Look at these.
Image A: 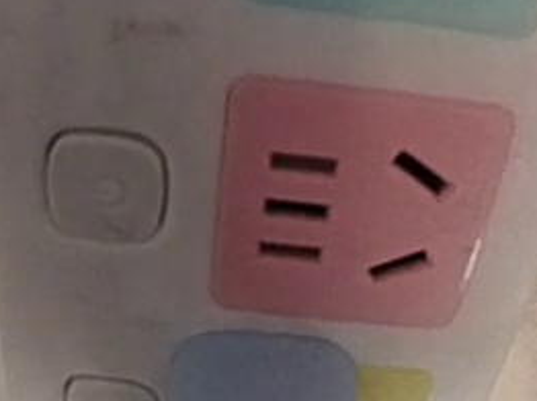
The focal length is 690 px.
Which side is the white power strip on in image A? left
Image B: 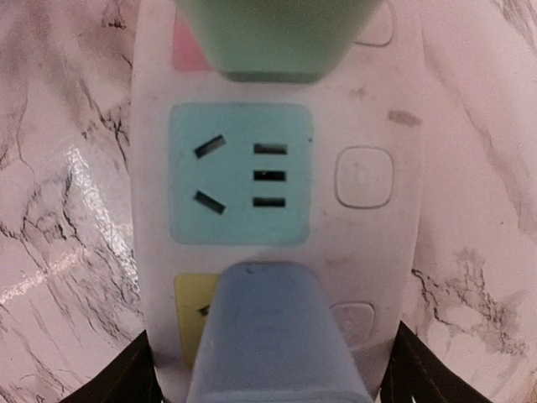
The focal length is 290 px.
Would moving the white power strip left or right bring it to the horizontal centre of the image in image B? left
